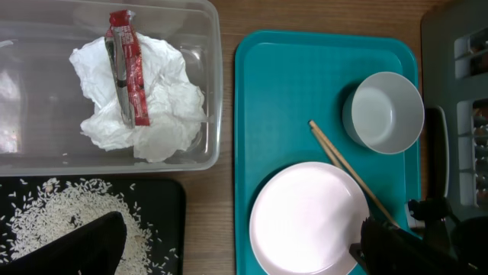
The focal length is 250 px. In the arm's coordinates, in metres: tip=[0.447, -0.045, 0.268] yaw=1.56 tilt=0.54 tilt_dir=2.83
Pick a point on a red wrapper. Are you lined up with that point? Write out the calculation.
Red wrapper: at (120, 17)
Going straight down, the gripper lands at: (211, 171)
Error right in the image ≈ -0.100 m
Error up in the image ≈ 0.165 m
Image right, in the arm's axes = (cos(yaw), sin(yaw)) = (cos(1.56), sin(1.56)) = (0.011, 1.000)
Image up, in the arm's axes = (-sin(yaw), cos(yaw)) = (-1.000, 0.011)
Move = error right × image right + error up × image up = -0.100 × (0.011, 1.000) + 0.165 × (-1.000, 0.011) = (-0.166, -0.098) m
Target = tip + move = (0.447, -0.045) + (-0.166, -0.098) = (0.281, -0.143) m
Length of the move = √((-0.166)² + (-0.098)²) = 0.193 m
Lined up (within 0.02 m)? 0.193 ≥ 0.02, so no
